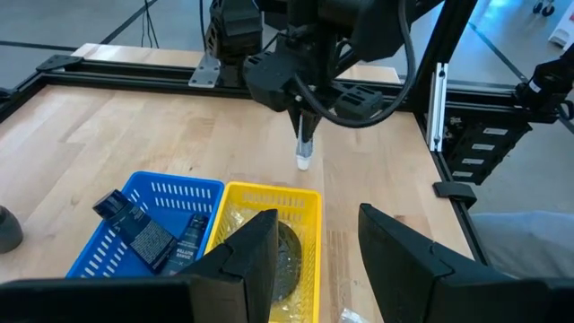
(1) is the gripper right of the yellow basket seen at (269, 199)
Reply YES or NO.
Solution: YES
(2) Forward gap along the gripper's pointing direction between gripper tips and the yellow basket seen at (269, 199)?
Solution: about 218 millimetres
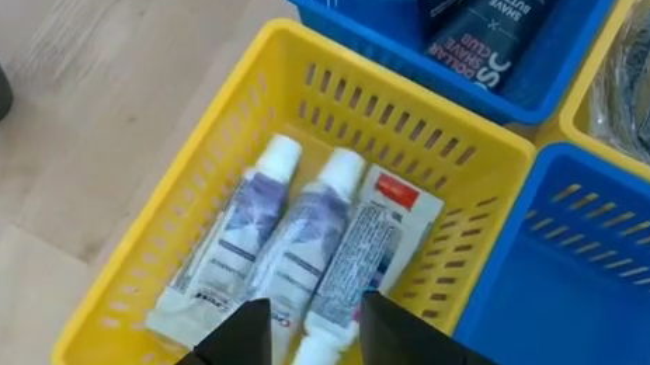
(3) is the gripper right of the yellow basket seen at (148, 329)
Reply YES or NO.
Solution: YES
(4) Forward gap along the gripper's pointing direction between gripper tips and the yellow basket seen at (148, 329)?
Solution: about 72 millimetres
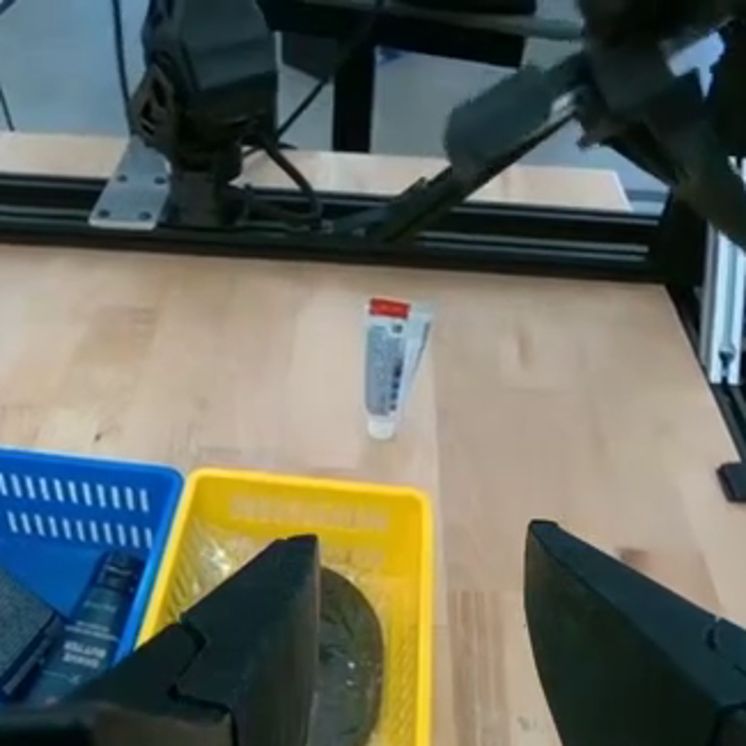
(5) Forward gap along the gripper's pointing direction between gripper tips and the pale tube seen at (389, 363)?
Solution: about 285 millimetres
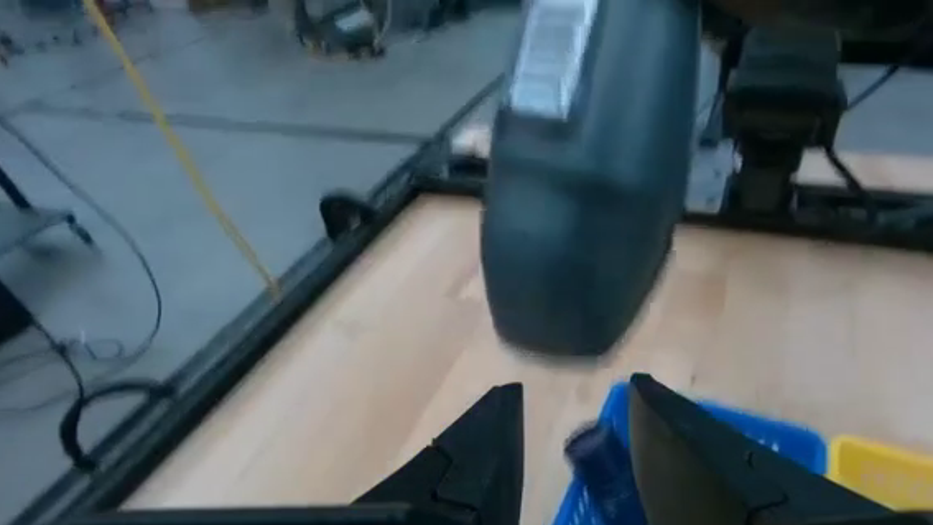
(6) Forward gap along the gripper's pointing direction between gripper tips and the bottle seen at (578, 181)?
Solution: about 9 millimetres
